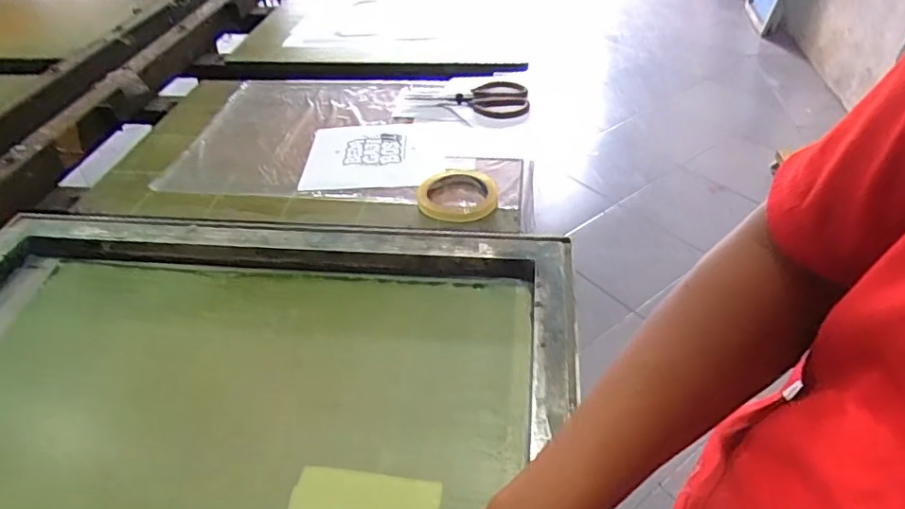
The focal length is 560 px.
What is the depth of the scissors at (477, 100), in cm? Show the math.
Edge pixels: (402, 100), (529, 100)
True size parallel to the image plane ~ 20.5 cm
Size in the image = 529 - 402 = 127 px
Depth = focal length * true size / size in the image = 560 * 20.5 / 127 = 90.4 cm
